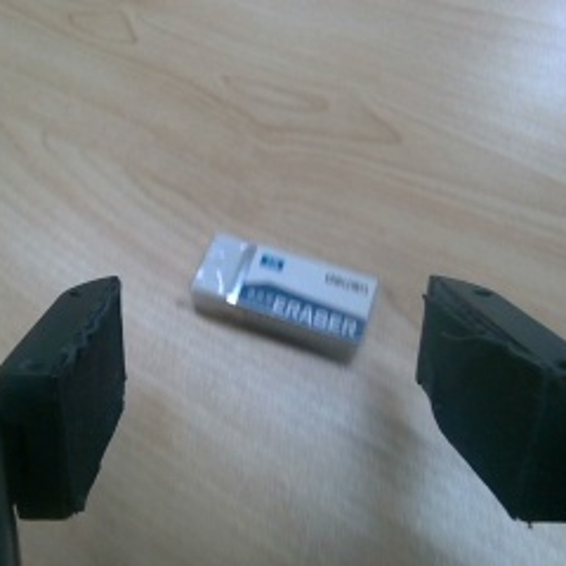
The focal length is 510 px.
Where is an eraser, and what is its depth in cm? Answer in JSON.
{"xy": [293, 295], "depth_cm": 12.7}
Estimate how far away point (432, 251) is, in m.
0.138
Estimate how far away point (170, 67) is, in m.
0.176
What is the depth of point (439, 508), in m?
0.111
